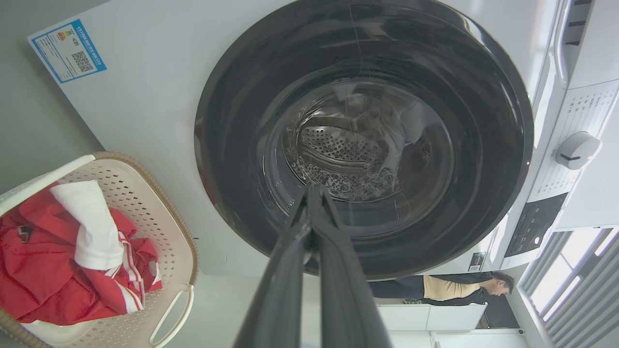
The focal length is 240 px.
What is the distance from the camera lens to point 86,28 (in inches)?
12.09

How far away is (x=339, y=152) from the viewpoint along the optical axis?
1.346ft

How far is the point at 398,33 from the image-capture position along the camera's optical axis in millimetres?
259

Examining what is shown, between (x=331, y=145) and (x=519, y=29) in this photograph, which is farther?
(x=331, y=145)

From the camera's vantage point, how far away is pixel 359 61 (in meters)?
0.286

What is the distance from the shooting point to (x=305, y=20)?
0.263 metres

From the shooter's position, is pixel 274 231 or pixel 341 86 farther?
pixel 274 231

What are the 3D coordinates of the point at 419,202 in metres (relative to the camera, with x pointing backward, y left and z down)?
(-0.409, -0.188, 0.031)

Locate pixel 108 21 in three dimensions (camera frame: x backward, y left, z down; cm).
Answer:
(-30.1, 27.5, -22.2)

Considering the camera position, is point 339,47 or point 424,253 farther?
point 424,253

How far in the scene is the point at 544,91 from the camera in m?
0.304

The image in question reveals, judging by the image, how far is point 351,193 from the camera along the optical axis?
1.478ft

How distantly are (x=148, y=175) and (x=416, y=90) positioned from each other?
42.9cm

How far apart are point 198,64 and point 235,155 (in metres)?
0.134

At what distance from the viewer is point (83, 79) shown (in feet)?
1.141

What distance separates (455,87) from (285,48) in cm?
21.2

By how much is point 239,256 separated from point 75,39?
1.553 feet

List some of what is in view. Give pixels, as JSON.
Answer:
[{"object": "person", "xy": [455, 287]}]
